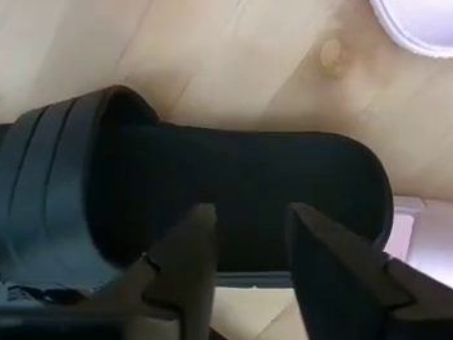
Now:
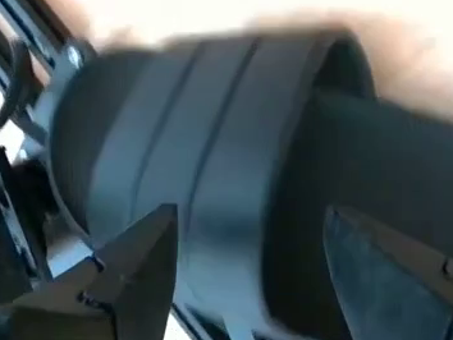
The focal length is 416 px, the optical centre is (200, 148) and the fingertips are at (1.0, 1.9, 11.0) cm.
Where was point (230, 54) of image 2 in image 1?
[58, 112]
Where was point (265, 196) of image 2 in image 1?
[81, 194]
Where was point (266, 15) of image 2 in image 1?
[88, 80]
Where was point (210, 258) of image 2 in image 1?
[67, 242]
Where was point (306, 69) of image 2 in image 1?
[96, 115]
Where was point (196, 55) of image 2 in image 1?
[39, 117]
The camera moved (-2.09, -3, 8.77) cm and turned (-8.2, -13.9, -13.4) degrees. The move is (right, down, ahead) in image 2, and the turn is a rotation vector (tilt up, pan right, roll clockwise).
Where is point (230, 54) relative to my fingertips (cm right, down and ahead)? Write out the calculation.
Match in image 1: (58, 112)
Lens distortion: small
Without the rotation = (58, 112) rotated by (8.2, 13.9, 13.4) degrees = (180, 34)
Shift in x = 180 - 230 = -50 px
Pixels from centre = 180 - 200 = -20 px
Depth = (focal length * move right - pixels from centre * move ahead) / shift = (416 * (-2.09) - (-20) * 8.77) / (-50) = (-869.44 - (-175.4)) / (-50) = -694.04 / (-50) = 13.9 cm
Right of the camera = (x - centre x) * depth / focal length = (230 - 200) * 13.9 / 416 = 1.0 cm
Down from the camera = (y - centre y) * depth / focal length = (54 - 148) * 13.9 / 416 = -3.1 cm
From the fingertips = (right, down, depth) - fingertips = (1.0, -3.1, 13.9) - (1.0, 1.9, 11.0) = (0.0, -5.0, 2.9) cm
Between the fingers? no
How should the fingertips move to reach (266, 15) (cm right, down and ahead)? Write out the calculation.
Match in image 1: (88, 80)
Lens distortion: small
Without the rotation = (88, 80) rotated by (8.2, 13.9, 13.4) degrees = (214, 7)
Shift in x = 214 - 266 = -52 px
Pixels from centre = 214 - 200 = 14 px
Depth = (focal length * move right - pixels from centre * move ahead) / shift = (416 * (-2.09) - 14 * 8.77) / (-52) = (-869.44 - 122.78) / (-52) = -992.22 / (-52) = 19.1 cm
Right of the camera = (x - centre x) * depth / focal length = (266 - 200) * 19.1 / 416 = 3.0 cm
Down from the camera = (y - centre y) * depth / focal length = (15 - 148) * 19.1 / 416 = -6.1 cm
From the fingertips = (right, down, depth) - fingertips = (3.0, -6.1, 19.1) - (1.0, 1.9, 11.0) = (2.0, -8.0, 8.1) cm
Between the fingers? no
